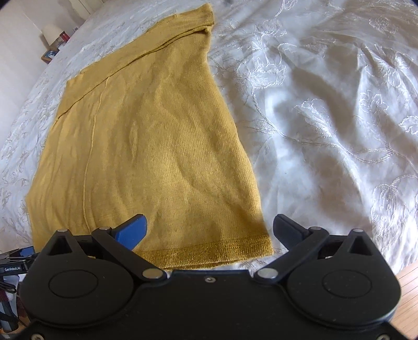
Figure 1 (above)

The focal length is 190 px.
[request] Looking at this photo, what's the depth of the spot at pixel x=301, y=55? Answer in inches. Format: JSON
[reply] {"result_in": 7.0}
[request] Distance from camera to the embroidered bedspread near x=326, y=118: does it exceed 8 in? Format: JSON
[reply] {"result": false}
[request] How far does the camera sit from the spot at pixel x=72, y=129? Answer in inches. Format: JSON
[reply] {"result_in": 11.1}
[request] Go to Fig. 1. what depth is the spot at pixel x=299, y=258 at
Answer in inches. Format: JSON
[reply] {"result_in": 2.5}
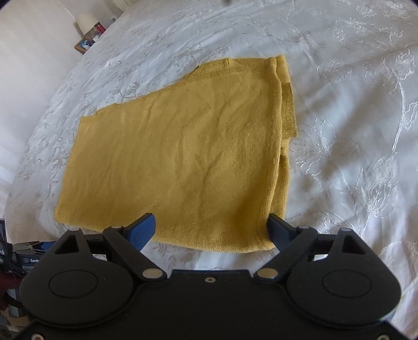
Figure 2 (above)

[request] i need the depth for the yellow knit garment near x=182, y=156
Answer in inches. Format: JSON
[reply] {"result_in": 8.2}
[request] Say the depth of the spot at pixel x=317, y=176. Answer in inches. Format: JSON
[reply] {"result_in": 5.9}
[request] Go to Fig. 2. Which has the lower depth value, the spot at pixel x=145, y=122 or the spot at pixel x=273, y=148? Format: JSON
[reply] {"result": "spot at pixel x=273, y=148"}
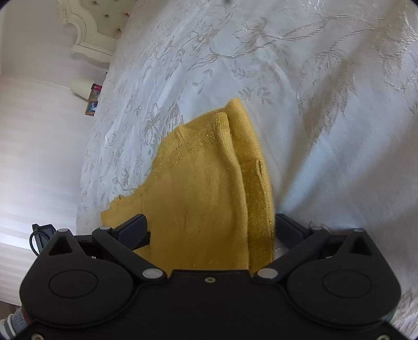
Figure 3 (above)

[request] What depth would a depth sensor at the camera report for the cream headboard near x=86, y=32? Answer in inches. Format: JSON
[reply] {"result_in": 41.0}
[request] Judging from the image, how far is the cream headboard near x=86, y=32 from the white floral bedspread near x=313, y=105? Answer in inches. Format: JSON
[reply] {"result_in": 71.8}
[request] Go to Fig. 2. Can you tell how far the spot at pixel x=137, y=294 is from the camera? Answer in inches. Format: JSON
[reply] {"result_in": 1.8}
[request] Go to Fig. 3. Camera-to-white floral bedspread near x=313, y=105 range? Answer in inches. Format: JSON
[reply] {"result_in": 4.0}
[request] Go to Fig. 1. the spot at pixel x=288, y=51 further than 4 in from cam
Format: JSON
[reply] {"result": true}
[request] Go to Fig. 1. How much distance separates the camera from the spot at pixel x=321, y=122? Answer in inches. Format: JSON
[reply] {"result_in": 5.9}
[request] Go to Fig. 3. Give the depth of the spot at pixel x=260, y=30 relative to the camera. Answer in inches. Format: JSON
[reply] {"result_in": 5.6}
